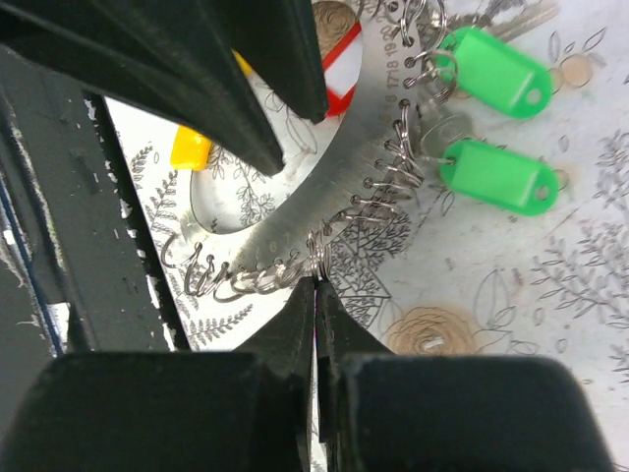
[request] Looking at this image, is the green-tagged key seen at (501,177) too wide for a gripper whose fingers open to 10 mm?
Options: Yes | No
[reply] Yes
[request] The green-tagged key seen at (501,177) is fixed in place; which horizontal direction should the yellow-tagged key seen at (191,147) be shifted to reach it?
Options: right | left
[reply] right
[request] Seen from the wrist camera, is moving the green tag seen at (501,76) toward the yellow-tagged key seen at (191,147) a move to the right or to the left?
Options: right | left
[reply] left
